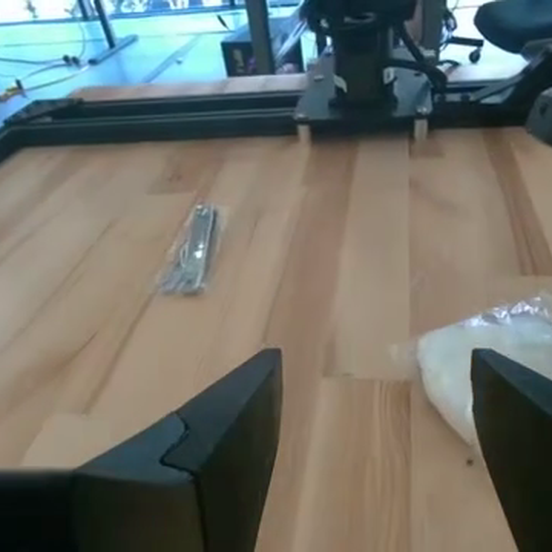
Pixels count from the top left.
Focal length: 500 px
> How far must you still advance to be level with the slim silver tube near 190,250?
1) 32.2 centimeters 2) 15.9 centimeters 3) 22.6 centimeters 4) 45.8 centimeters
3
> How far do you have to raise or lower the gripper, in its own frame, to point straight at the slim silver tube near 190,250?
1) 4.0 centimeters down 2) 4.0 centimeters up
1
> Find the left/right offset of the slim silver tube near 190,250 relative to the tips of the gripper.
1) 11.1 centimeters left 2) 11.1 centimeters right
1
